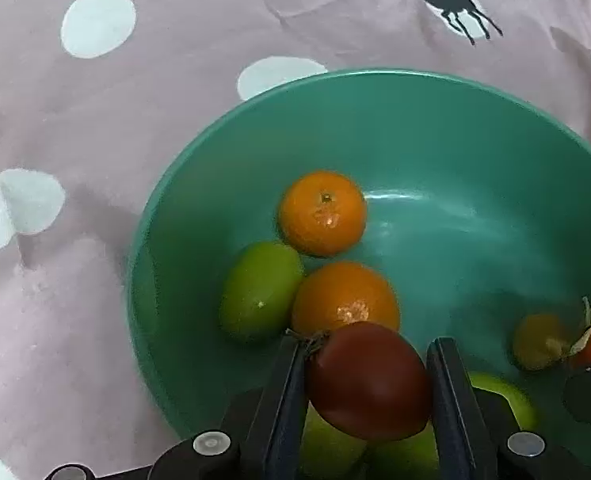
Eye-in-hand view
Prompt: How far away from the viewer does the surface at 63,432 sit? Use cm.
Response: Approximately 19.0 centimeters.

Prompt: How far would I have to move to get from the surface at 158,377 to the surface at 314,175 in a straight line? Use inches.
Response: Roughly 5.2 inches.

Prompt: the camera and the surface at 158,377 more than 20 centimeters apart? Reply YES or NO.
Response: NO

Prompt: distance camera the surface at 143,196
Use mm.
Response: The camera is 279 millimeters from the surface at 143,196.

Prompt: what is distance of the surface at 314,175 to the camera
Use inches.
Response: Its depth is about 9.4 inches.

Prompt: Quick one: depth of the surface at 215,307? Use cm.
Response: That's 21.4 centimeters.

